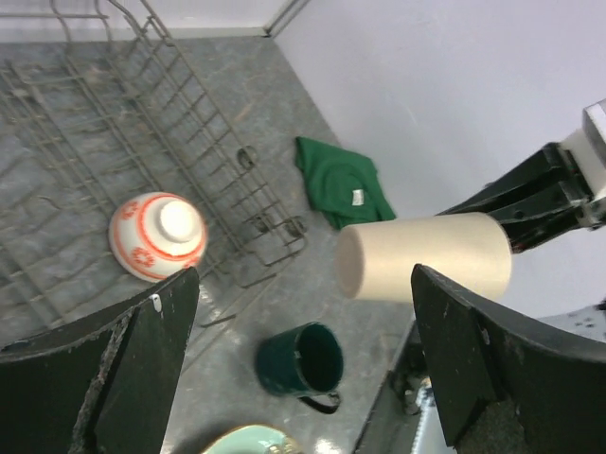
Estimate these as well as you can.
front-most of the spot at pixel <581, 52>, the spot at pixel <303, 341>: the spot at pixel <303, 341>
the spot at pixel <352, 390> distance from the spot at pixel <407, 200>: 50.8 cm
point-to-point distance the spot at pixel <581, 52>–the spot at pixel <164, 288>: 83.7 cm
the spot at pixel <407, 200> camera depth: 94.2 cm
